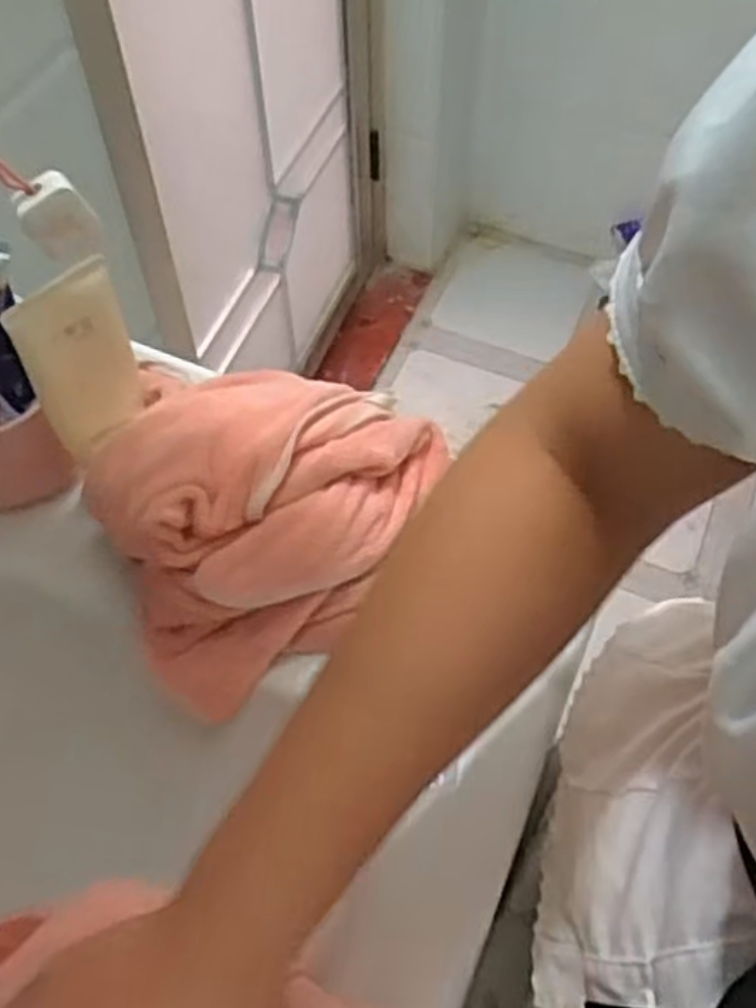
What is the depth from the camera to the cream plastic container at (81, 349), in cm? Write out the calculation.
Edges: (49, 283), (116, 429)
Physical span across the view: about 8.6 cm
Apparent span = sqrt((116 - 49)^2 + (429 - 283)^2) = 161 px
Focal length: about 990 px
Distance = focal length * physical span / apparent span = 990 * 8.6 / 161 = 52.9 cm
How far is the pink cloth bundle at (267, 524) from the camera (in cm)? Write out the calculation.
Edges: (379, 393), (178, 704)
Physical span across the view: about 20.4 cm
Apparent span = sqrt((379 - 178)^2 + (704 - 393)^2) = 370 px
Distance = focal length * physical span / apparent span = 990 * 20.4 / 370 = 54.6 cm
